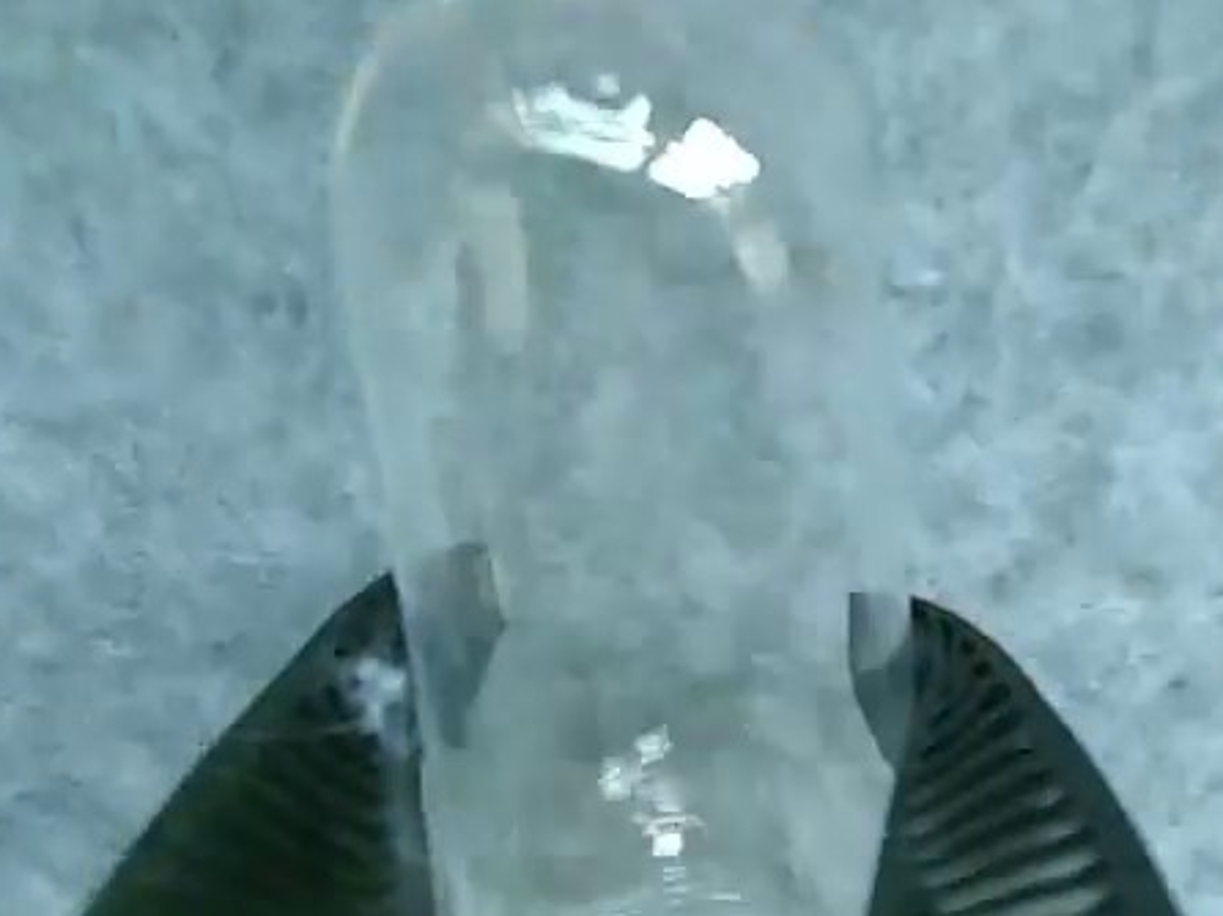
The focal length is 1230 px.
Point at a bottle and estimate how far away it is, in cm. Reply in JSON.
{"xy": [615, 311], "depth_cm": 11.8}
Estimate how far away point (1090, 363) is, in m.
0.128
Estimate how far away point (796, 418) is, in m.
0.126
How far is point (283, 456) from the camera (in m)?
0.128
